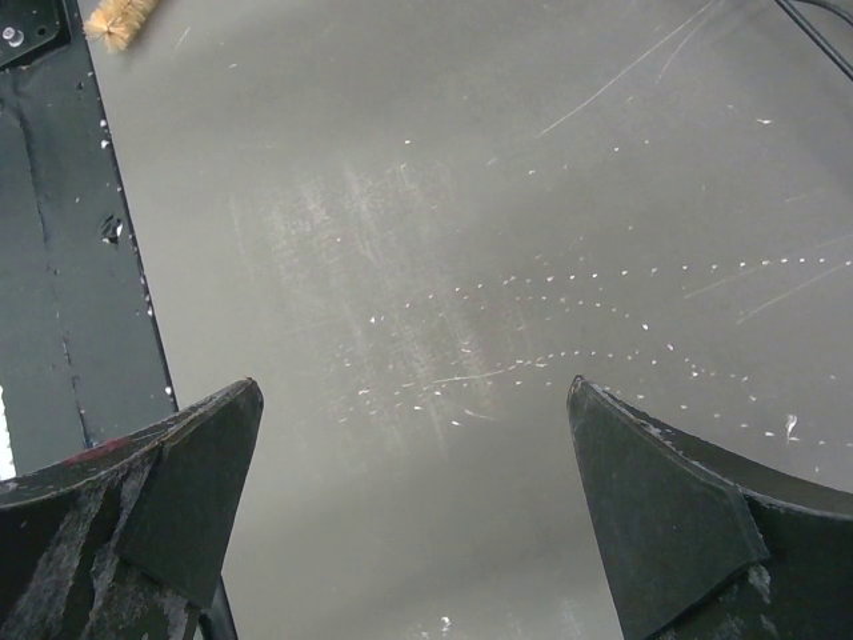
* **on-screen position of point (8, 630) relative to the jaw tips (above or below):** below
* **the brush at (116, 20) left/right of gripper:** left
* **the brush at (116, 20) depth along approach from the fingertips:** 31.4 centimeters
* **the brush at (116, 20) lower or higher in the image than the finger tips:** higher
